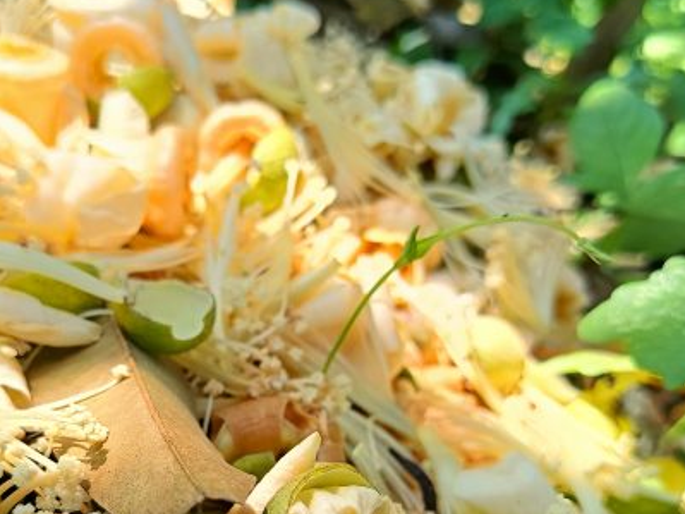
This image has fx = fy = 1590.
### Verify: the surface at x=69, y=226 has smaller depth from the camera than the surface at x=364, y=177.
Yes

### please estimate depth for the plant stem at x=424, y=246
In centimetres, please.
32.4 cm

### How far from the camera would you say the surface at x=0, y=279 is (centimetres)?
32.2 cm

### What distance is the surface at x=369, y=428 from the camera at (centimetres)?
34.1 cm

### Can you estimate how far the surface at x=69, y=226 is from the plant stem at x=424, y=246 (centimetres)?
7.4 cm

### What distance separates the surface at x=364, y=177 from the surface at x=369, y=428 (centimetres)?
9.1 cm

